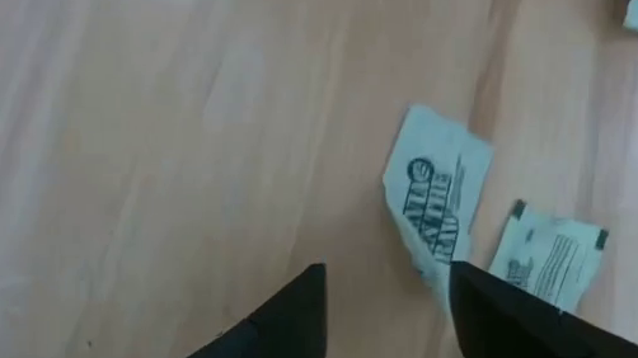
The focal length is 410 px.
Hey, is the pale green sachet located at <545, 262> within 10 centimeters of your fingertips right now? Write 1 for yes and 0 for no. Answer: 1
